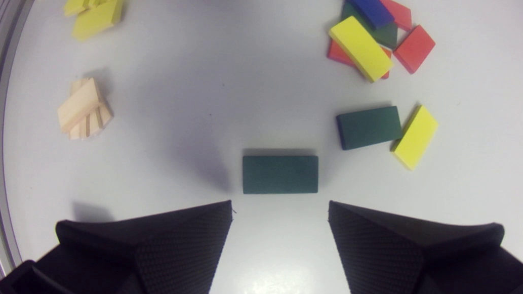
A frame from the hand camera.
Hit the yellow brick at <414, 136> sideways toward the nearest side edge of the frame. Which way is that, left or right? Right
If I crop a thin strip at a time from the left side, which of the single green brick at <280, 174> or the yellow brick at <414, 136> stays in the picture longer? The yellow brick
